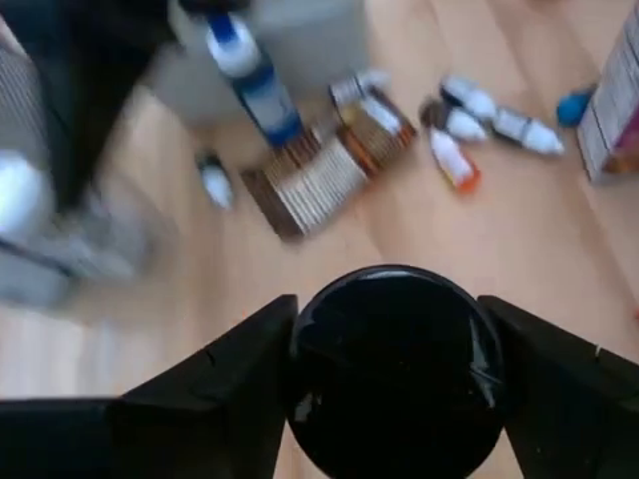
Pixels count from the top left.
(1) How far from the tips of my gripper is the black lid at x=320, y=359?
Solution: Estimated at 3.0 cm.
